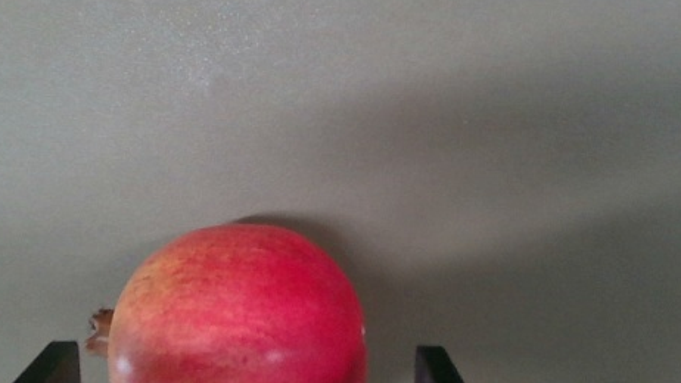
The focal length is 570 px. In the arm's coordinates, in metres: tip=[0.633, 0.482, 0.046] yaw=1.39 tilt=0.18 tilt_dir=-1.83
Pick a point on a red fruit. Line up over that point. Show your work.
Red fruit: at (238, 332)
Where the gripper would land: (252, 358)
Error right in the picture ≈ 0.000 m
Error up in the picture ≈ 0.015 m
Picture right, in the arm's axes = (cos(yaw), sin(yaw)) = (cos(1.39), sin(1.39)) = (0.180, 0.984)
Picture up, in the arm's axes = (-sin(yaw), cos(yaw)) = (-0.984, 0.180)
Move = error right × picture right + error up × picture up = 0.000 × (0.180, 0.984) + 0.015 × (-0.984, 0.180) = (-0.015, 0.003) m
Goal = tip + move = (0.633, 0.482) + (-0.015, 0.003) = (0.618, 0.485) m
Distance to move = √((-0.015)² + 0.003²) = 0.015 m
Lined up before moving (within 0.02 m)? 0.015 < 0.02, so yes
